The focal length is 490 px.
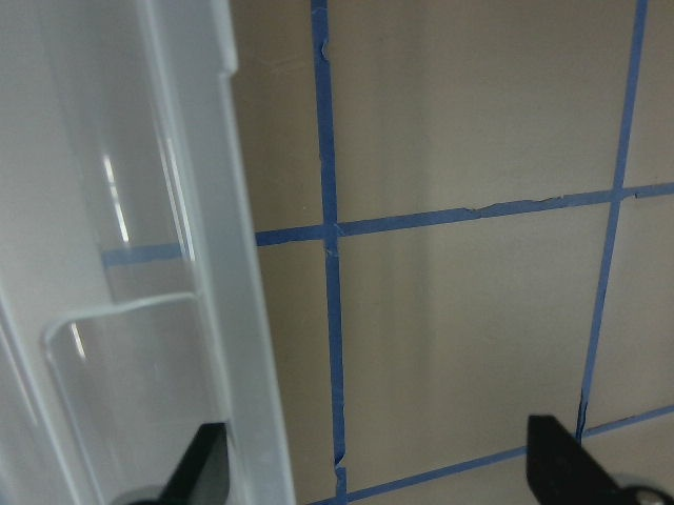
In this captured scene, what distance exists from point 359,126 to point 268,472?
27.2 cm

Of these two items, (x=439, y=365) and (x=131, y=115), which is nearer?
(x=131, y=115)

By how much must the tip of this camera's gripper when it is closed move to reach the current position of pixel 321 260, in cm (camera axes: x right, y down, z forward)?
(-2.4, -5.2, 17.9)

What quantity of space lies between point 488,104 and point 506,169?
5.0cm

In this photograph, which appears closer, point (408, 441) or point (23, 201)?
point (23, 201)

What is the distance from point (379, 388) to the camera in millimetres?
389

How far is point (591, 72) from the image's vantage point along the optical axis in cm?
35.0

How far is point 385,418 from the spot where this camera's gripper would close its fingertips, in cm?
25.4

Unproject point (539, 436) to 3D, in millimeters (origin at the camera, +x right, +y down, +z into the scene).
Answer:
(56, 51, 136)

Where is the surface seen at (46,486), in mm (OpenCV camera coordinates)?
(-201, 162, 335)

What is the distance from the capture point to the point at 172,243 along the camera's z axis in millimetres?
306

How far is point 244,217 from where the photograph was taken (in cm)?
31.4

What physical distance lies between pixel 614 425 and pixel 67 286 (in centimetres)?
50.1

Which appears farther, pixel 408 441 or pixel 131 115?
pixel 408 441

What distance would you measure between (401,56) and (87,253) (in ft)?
0.747

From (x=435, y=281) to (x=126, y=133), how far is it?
232 millimetres

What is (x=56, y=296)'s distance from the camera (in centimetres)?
29.7

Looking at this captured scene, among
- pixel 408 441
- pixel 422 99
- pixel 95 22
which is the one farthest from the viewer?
pixel 408 441

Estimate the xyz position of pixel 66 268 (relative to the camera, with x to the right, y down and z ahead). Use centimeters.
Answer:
(-16.3, 1.0, 29.3)

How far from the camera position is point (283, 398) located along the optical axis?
36.6 cm

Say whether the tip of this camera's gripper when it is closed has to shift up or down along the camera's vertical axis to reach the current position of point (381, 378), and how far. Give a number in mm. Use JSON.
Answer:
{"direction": "down", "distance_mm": 41}

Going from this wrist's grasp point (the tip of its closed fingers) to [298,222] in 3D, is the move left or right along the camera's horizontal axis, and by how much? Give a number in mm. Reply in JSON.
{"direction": "left", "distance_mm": 39}

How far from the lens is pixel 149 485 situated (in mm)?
358

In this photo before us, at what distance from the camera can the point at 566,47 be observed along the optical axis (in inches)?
13.33

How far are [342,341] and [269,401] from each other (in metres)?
0.070

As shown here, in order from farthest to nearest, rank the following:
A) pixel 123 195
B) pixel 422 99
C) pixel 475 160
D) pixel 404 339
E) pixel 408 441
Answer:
pixel 408 441
pixel 404 339
pixel 475 160
pixel 422 99
pixel 123 195

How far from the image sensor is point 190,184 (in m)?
0.298
